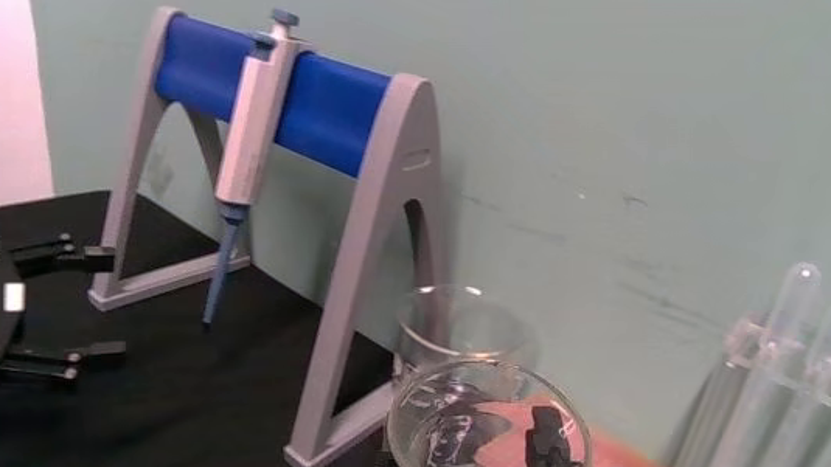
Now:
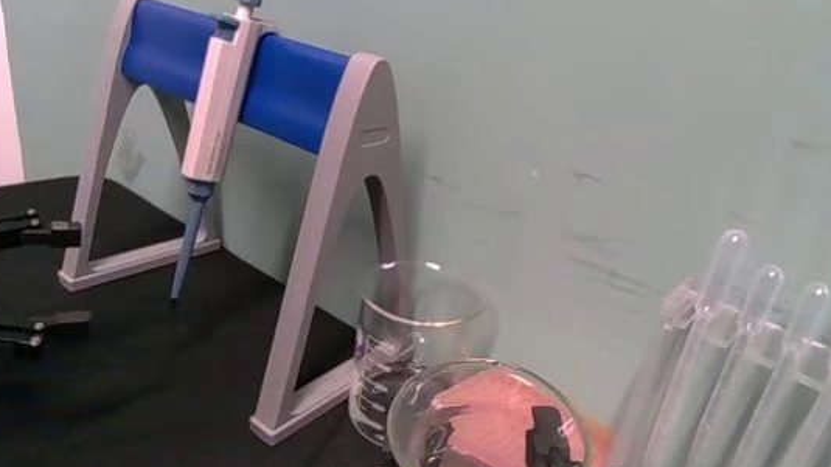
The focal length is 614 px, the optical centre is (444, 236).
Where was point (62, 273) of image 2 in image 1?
[93, 293]
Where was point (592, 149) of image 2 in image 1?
[646, 173]
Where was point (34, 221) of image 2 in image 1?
[68, 246]
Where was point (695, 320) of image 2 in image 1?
[759, 357]
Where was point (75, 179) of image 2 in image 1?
[105, 194]
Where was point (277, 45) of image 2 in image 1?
[315, 65]
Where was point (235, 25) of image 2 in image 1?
[272, 45]
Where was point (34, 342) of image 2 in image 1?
[70, 374]
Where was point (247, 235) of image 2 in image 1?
[277, 250]
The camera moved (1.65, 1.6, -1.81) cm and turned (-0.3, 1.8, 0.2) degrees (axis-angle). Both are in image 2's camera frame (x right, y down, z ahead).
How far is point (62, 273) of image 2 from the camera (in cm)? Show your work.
Same point in image 1: (93, 293)
Lens distortion: small
Corrected for the turn = (93, 293) rotated by (0.3, -1.8, -0.2) degrees = (67, 292)
Disparity in y = 292 - 273 = 19 px
Pixels from centre = 292 - 236 = 56 px
Depth = (focal length · move down - pixels from centre · move ahead) / disparity = (614 · 1.6 - 56 · (-1.81)) / 19 = (982.4 - (-101.36)) / 19 = 1083.76 / 19 = 57.0 cm
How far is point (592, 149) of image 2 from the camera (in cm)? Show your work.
Same point in image 1: (646, 173)
Lens distortion: small
Corrected for the turn = (646, 173) rotated by (0.3, -1.8, -0.2) degrees = (625, 170)
Disparity in x = 625 - 592 = 33 px
Pixels from centre = 625 - 444 = 181 px
Depth = (focal length · move right - pixels from centre · move ahead) / disparity = (614 · 1.65 - 181 · (-1.81)) / 33 = (1013.1 - (-327.61)) / 33 = 1340.71 / 33 = 40.6 cm
